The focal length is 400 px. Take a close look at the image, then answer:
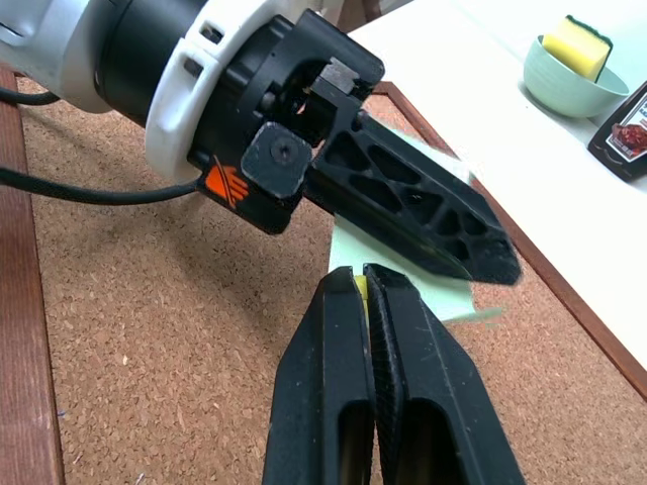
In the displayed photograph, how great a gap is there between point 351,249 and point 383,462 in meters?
0.059

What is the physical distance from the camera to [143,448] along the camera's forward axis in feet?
0.398

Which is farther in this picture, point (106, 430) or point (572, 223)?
point (572, 223)

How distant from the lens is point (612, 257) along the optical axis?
12.49 inches

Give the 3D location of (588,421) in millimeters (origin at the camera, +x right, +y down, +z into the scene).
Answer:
(131, 86, 189)

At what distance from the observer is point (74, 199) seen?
165 millimetres

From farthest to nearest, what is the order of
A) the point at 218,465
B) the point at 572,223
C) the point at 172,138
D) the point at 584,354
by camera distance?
the point at 572,223
the point at 584,354
the point at 218,465
the point at 172,138

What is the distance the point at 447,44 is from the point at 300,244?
448 millimetres

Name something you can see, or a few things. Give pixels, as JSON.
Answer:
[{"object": "green note", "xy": [403, 265]}]

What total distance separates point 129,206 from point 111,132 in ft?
0.169

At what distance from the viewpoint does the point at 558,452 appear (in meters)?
0.173

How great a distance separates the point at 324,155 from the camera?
10.6 cm

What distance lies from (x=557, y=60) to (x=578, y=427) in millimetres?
449

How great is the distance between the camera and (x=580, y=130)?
0.487 m

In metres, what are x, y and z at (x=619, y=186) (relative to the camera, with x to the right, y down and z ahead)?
(0.323, -0.064, 0.420)

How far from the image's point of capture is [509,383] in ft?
0.613

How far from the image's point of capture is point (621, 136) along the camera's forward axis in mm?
435

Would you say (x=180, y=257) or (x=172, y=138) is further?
(x=180, y=257)
